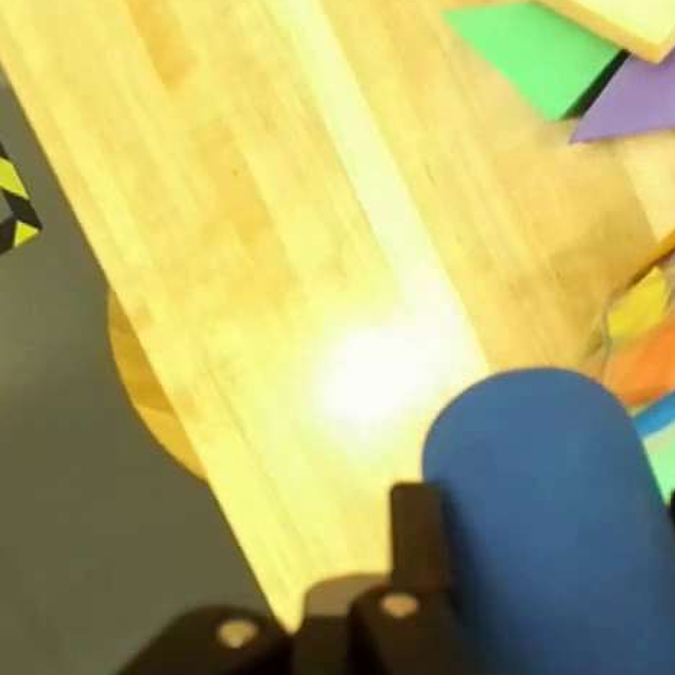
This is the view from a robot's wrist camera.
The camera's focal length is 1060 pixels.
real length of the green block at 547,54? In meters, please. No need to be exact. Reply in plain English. At full length, the green block at 547,54 measures close to 0.06 m.
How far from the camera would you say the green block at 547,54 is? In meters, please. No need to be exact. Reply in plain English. From the lens, the green block at 547,54 is about 0.46 m away.
